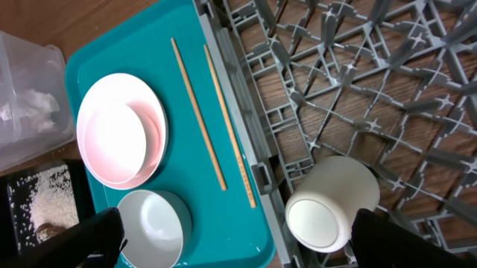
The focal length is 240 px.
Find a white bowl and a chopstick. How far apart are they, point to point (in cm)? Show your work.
White bowl: at (113, 155), depth: about 39.8 cm
Chopstick: at (174, 45), depth: about 36.6 cm
Difference across the image: about 20.2 cm
Depth difference = 39.8 - 36.6 = 3.2 cm
Distance = sqrt(difference across the image^2 + depth difference^2) = sqrt(20.2^2 + 3.2^2) = 20.5 cm
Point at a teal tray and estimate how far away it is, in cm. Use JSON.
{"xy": [231, 243], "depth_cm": 34.6}
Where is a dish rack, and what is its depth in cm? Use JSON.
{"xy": [340, 53], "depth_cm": 28.4}
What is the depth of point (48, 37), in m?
0.47
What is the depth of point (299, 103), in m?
0.29
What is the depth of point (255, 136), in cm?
25.1
